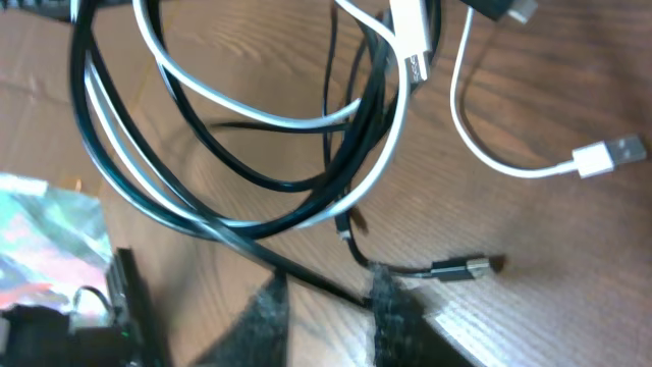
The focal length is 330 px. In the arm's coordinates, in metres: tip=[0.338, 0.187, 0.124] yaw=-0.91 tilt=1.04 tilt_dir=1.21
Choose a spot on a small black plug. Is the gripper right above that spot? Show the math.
Small black plug: pixel (464, 267)
Spot straight below the gripper: (477, 311)
Error right in the image ≈ -0.004 m
Error up in the image ≈ 0.024 m
Image right, in the arm's axes = (cos(yaw), sin(yaw)) = (cos(-0.91), sin(-0.91)) = (0.614, -0.790)
Image up, in the arm's axes = (-sin(yaw), cos(yaw)) = (0.790, 0.614)
Move = error right * image right + error up * image up = -0.004 * (0.614, -0.790) + 0.024 * (0.790, 0.614) = (0.017, 0.018) m
Goal = tip + move = (0.338, 0.187) + (0.017, 0.018) = (0.355, 0.205) m
Length of the move = sqrt(0.017^2 + 0.018^2) = 0.025 m
Lined up (within 0.02 m)? 0.025 >= 0.02, so no
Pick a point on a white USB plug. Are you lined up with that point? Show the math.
White USB plug: pixel (611, 156)
Spot straight below the gripper: (477, 311)
Error right in the image ≈ 0.077 m
Error up in the image ≈ 0.069 m
Image right, in the arm's axes = (cos(yaw), sin(yaw)) = (cos(-0.91), sin(-0.91)) = (0.614, -0.790)
Image up, in the arm's axes = (-sin(yaw), cos(yaw)) = (0.790, 0.614)
Move = error right * image right + error up * image up = 0.077 * (0.614, -0.790) + 0.069 * (0.790, 0.614) = (0.102, -0.018) m
Goal = tip + move = (0.338, 0.187) + (0.102, -0.018) = (0.440, 0.169) m
Length of the move = sqrt(0.102^2 + (-0.018)^2) = 0.104 m
Lined up (within 0.02 m)? 0.104 >= 0.02, so no
